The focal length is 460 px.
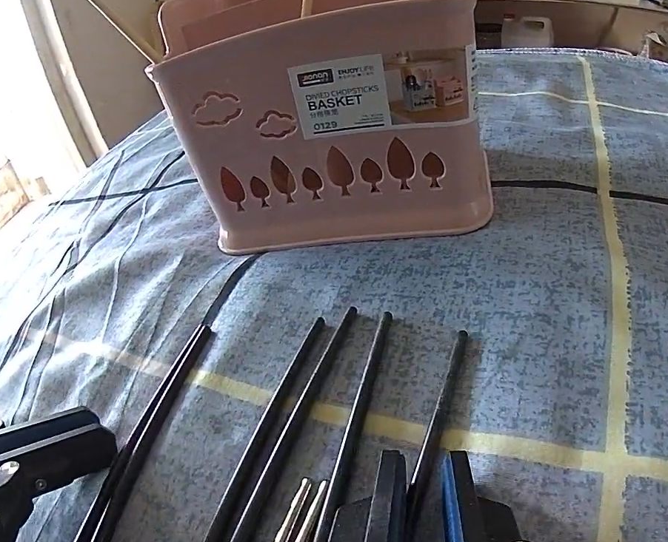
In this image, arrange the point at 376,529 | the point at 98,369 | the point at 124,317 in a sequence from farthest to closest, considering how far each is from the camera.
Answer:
the point at 124,317, the point at 98,369, the point at 376,529

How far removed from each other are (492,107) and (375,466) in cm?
28.4

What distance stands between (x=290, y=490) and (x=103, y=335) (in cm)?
14.4

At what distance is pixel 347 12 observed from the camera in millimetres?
151

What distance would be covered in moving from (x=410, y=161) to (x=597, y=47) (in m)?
1.43

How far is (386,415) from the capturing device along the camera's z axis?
0.14m

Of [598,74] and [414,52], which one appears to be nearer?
[414,52]

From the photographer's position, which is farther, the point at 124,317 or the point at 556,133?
the point at 556,133

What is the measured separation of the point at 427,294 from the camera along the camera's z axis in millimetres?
173

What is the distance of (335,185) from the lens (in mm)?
208

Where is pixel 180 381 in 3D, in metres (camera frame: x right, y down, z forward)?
(-0.063, 0.042, 0.173)

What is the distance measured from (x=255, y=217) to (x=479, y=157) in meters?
0.11

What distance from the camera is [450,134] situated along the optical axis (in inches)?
7.07

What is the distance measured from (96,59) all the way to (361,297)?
4.600 ft

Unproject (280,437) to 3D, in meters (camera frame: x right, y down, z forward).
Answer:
(-0.019, 0.053, 0.142)

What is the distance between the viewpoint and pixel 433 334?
0.16 m

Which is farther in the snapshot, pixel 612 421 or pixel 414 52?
pixel 414 52

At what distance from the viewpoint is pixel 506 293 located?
0.16 m

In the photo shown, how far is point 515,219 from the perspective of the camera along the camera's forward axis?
20.0 centimetres

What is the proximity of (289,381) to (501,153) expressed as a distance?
184mm

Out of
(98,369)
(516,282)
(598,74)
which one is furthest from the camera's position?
(598,74)

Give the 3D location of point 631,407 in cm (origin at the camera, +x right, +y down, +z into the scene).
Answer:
(8.9, 3.9, 11.2)

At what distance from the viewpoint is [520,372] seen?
0.13 meters
